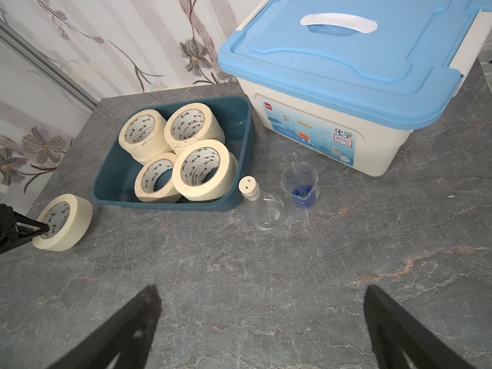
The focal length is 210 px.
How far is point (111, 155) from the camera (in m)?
0.504
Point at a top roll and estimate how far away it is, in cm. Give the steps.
Pixel: (192, 124)
Edge pixels: (164, 135), (216, 120)
Span in pixels = sqrt((216 - 164)^2 + (135 - 120)^2) = 54 px
Actual span: about 12.1 cm
Distance = focal length * actual span / span in pixels = 210 * 12.1 / 54 = 47.1 cm
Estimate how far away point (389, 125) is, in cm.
22.3
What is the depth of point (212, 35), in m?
0.521
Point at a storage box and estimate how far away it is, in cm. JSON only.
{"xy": [350, 73], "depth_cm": 25.2}
